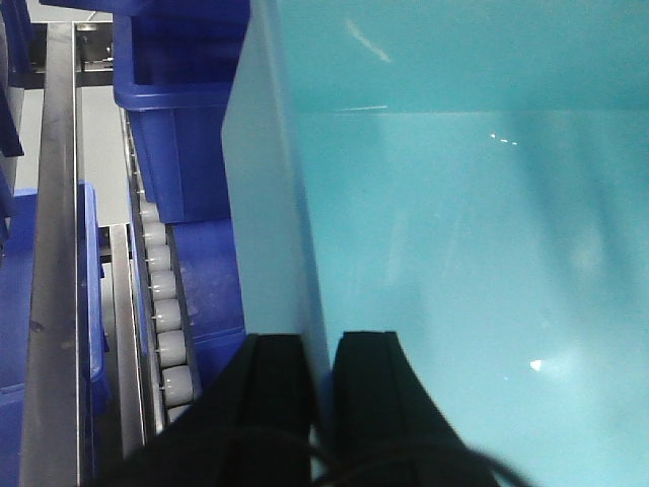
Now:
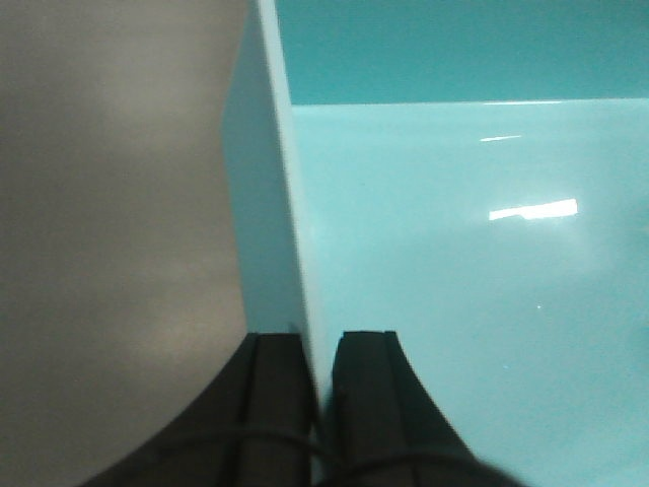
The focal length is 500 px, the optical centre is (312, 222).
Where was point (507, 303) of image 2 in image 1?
[506, 293]
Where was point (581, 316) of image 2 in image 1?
[580, 305]
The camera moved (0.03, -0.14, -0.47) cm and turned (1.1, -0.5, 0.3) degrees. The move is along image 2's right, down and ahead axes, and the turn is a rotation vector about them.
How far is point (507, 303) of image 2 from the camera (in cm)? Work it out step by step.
Match in image 1: (506, 293)
Lens distortion: small
Corrected for the turn = (506, 293) rotated by (-1.1, 0.5, -0.3) degrees = (512, 302)
Disparity in x = 512 - 507 = 5 px, too small to triangulate
Estimated depth ≈ 22.9 cm
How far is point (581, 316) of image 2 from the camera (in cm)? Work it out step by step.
Match in image 1: (580, 305)
Lens distortion: small
Corrected for the turn = (580, 305) rotated by (-1.1, 0.5, -0.3) degrees = (587, 314)
Disparity in x = 587 - 581 = 6 px, too small to triangulate
Estimated depth ≈ 24.3 cm
